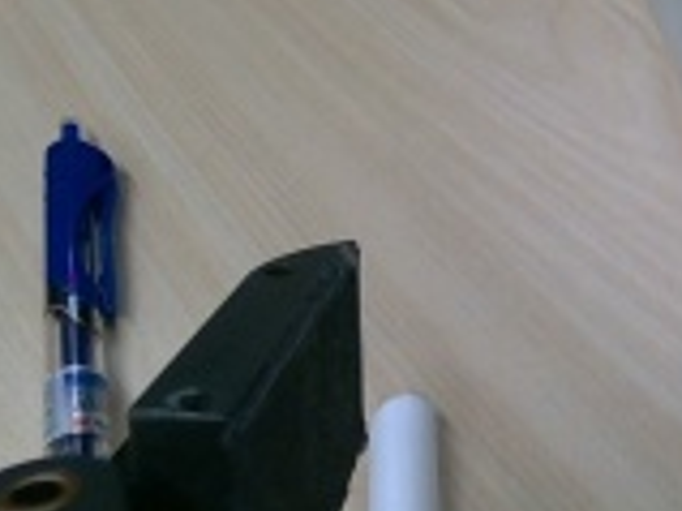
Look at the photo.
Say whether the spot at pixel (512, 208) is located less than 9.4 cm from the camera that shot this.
no
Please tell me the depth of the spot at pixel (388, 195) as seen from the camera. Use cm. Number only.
22.4
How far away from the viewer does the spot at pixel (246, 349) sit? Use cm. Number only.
7.9
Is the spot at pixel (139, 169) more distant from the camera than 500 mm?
no
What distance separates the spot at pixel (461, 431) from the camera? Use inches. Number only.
7.3
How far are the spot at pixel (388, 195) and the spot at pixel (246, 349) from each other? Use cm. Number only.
14.8
